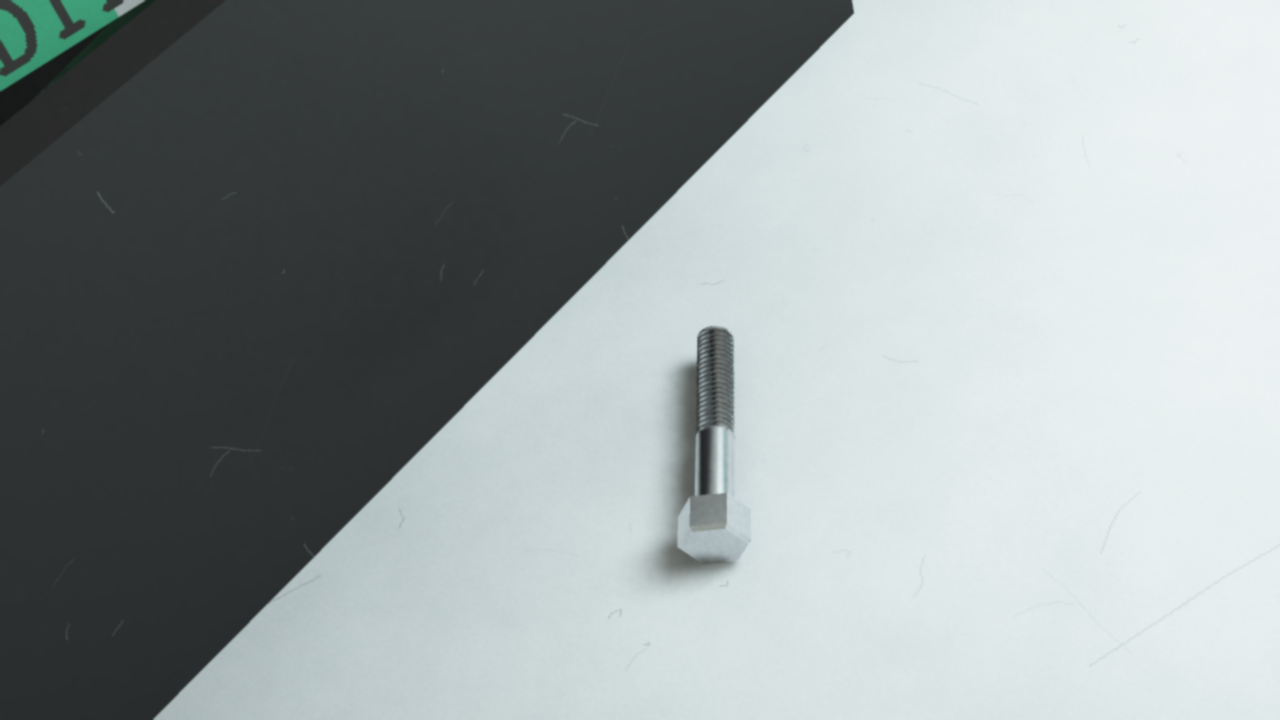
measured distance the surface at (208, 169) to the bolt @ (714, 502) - 4.4 inches
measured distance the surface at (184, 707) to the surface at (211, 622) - 0.7 inches
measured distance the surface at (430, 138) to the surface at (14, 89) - 7.7 inches
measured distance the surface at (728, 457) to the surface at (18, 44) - 6.2 inches
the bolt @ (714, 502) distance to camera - 14.8 inches
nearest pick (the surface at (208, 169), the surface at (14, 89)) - The surface at (208, 169)
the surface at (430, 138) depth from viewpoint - 15.1 inches
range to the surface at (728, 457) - 15.3 inches
